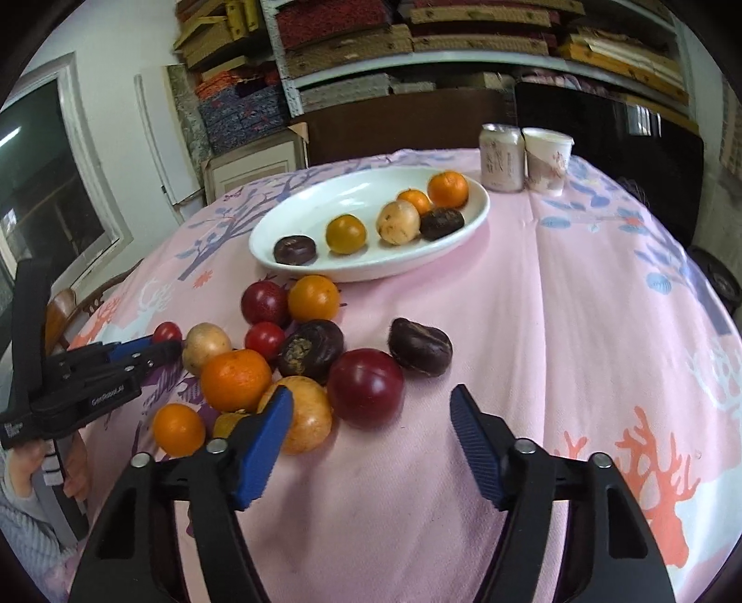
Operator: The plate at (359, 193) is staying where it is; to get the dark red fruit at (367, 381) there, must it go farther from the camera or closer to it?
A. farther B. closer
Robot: A
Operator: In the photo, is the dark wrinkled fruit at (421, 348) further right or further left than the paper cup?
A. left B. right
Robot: A
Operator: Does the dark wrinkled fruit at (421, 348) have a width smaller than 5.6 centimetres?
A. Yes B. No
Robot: A
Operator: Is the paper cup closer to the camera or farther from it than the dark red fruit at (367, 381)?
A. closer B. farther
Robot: B
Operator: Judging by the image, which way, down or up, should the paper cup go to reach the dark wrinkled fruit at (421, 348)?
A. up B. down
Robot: B
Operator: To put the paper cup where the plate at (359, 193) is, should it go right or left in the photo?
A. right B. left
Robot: B
